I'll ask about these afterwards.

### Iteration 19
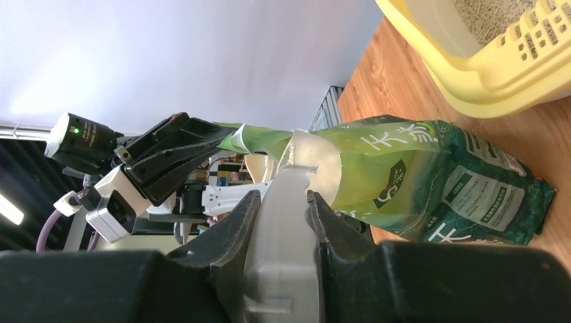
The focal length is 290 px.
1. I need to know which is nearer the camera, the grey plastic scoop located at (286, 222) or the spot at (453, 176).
The grey plastic scoop located at (286, 222).
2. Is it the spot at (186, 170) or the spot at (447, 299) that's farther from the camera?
The spot at (186, 170).

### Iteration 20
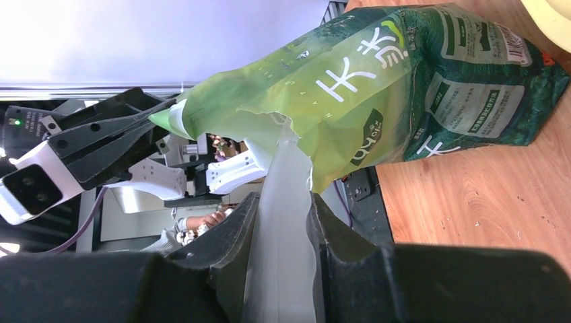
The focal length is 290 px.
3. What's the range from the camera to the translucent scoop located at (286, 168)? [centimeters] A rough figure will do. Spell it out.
Fourteen centimetres.
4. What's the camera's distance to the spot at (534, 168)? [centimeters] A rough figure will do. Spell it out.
Twenty-four centimetres.
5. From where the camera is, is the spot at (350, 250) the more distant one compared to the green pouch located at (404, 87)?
No.
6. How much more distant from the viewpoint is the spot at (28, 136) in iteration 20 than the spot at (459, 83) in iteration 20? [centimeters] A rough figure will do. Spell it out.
Eleven centimetres.

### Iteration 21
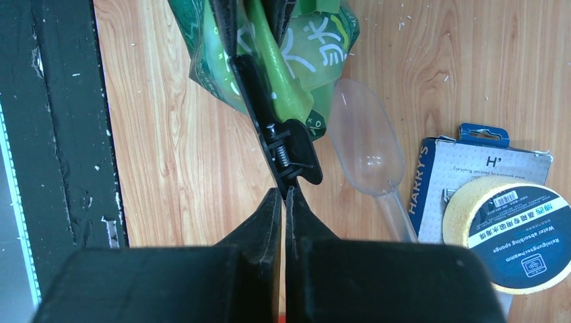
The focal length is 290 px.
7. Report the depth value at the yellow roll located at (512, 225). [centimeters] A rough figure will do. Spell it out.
Twenty-five centimetres.
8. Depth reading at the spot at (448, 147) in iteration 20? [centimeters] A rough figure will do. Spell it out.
Twenty-five centimetres.
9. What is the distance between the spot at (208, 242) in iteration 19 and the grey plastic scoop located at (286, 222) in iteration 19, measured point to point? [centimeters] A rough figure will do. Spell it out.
Three centimetres.
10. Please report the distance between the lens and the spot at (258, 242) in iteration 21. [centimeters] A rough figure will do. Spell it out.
Eight centimetres.
